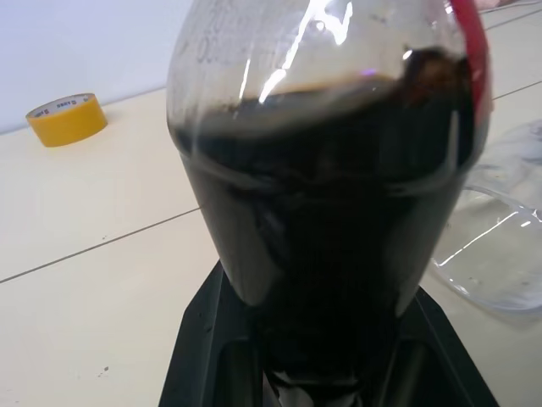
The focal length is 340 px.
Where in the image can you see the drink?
(330,213)

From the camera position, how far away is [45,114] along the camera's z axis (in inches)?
17.85

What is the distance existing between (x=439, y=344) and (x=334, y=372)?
2.0cm

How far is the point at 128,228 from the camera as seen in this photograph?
0.801 feet

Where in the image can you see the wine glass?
(500, 255)

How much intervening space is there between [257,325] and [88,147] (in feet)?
1.35

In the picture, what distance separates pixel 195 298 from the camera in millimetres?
73

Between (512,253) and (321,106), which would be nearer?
(321,106)

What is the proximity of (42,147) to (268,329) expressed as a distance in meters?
0.49

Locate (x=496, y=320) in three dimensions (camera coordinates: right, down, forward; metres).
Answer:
(0.093, 0.049, 0.140)

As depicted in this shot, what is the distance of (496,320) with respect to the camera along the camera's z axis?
0.14 m

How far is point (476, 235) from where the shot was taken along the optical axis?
17.5 cm

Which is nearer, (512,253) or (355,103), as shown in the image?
(355,103)

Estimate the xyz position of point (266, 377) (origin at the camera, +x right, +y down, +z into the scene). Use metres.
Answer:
(-0.001, 0.037, 0.071)

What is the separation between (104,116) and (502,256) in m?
0.48

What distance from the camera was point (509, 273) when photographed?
0.15 metres

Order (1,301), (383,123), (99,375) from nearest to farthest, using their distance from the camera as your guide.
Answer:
1. (383,123)
2. (99,375)
3. (1,301)

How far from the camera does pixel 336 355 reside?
6.2cm

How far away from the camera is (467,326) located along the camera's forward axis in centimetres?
14.1
